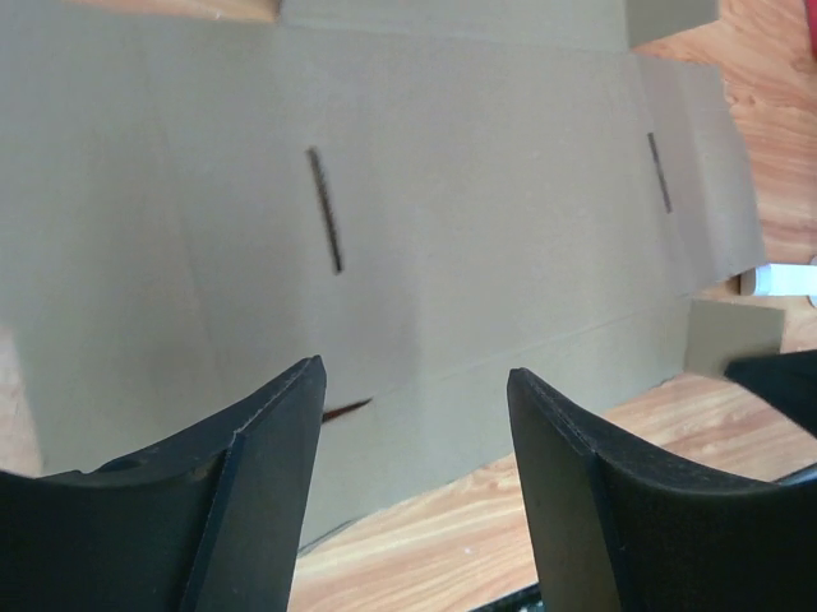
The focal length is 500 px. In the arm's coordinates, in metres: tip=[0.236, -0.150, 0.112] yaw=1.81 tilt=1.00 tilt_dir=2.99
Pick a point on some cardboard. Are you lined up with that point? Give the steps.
Cardboard: at (512, 236)
Where the gripper would land if lowered vertically: (302, 349)
Error right in the picture ≈ 0.130 m
Error up in the picture ≈ 0.068 m
Picture right, in the arm's axes = (cos(yaw), sin(yaw)) = (cos(1.81), sin(1.81)) = (-0.237, 0.972)
Picture up, in the arm's axes = (-sin(yaw), cos(yaw)) = (-0.972, -0.237)
Move = error right * picture right + error up * picture up = 0.130 * (-0.237, 0.972) + 0.068 * (-0.972, -0.237) = (-0.097, 0.110) m
Target = tip + move = (0.236, -0.150) + (-0.097, 0.110) = (0.139, -0.040) m
Distance to move = sqrt((-0.097)^2 + 0.110^2) = 0.147 m
Lined up (within 0.02 m)? 0.147 >= 0.02, so no
